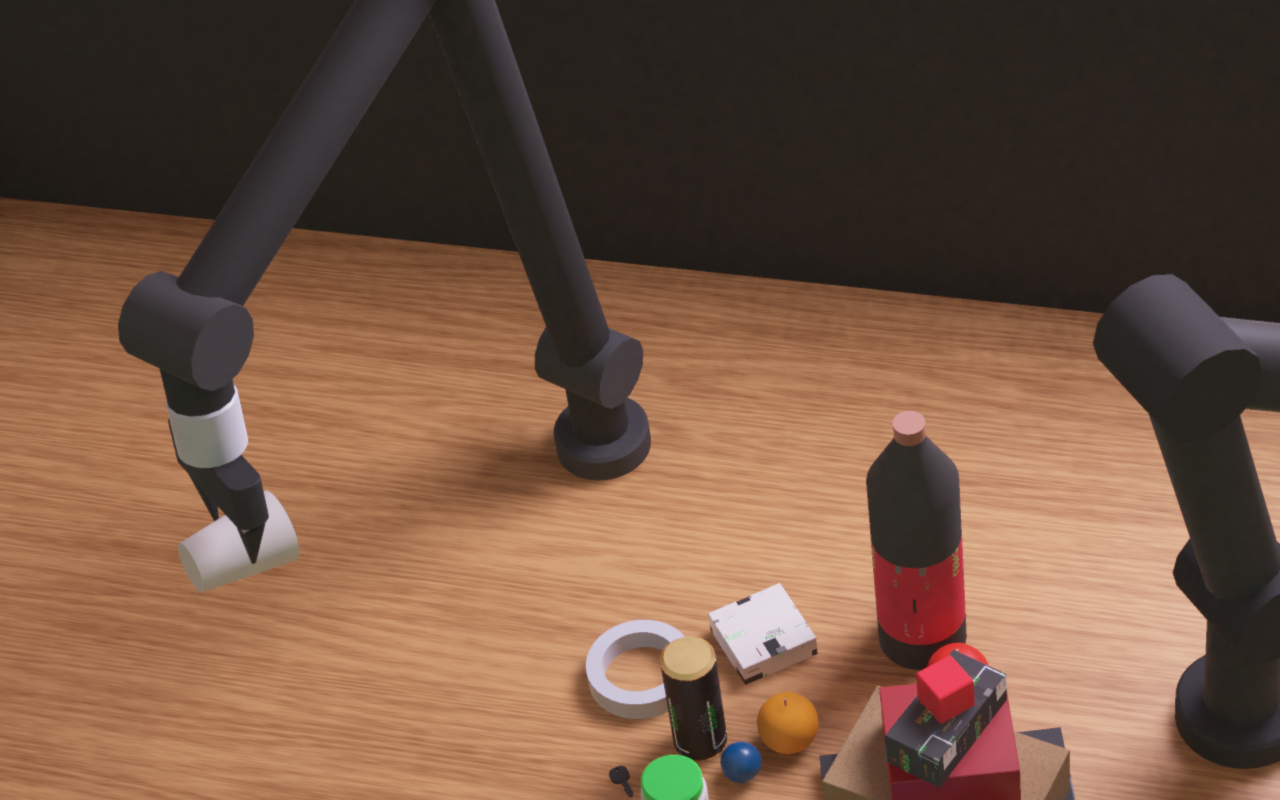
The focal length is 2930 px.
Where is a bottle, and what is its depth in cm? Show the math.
Pixel: (916, 546)
Edge pixels: (871, 542), (961, 538)
Size in pixels = sqrt((961 - 871)**2 + (542 - 538)**2) = 90 px
True size ~ 8.5 cm
Distance = focal length * true size / size in pixels = 2930 * 8.5 / 90 = 276.7 cm
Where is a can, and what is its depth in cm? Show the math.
Pixel: (693, 698)
Edge pixels: (667, 703), (720, 694)
Size in pixels = sqrt((720 - 667)**2 + (703 - 694)**2) = 54 px
True size ~ 5.0 cm
Distance = focal length * true size / size in pixels = 2930 * 5.0 / 54 = 271.3 cm
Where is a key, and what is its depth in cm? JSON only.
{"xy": [621, 778], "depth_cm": 285.1}
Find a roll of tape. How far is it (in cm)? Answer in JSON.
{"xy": [613, 648], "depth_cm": 294.9}
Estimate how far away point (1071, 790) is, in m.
2.764
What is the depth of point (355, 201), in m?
3.407
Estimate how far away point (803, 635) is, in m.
2.918
